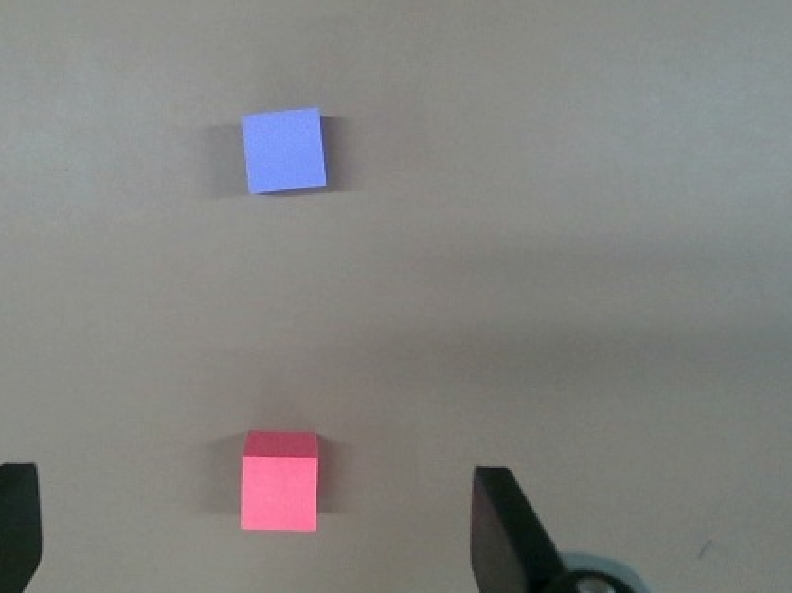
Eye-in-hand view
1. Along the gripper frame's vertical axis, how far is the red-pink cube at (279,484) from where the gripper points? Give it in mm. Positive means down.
175
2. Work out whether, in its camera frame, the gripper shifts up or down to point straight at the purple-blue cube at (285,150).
up
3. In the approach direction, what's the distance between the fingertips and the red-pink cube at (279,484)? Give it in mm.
406
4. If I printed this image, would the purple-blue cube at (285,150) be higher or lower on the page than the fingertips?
higher
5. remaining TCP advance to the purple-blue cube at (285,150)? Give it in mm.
413
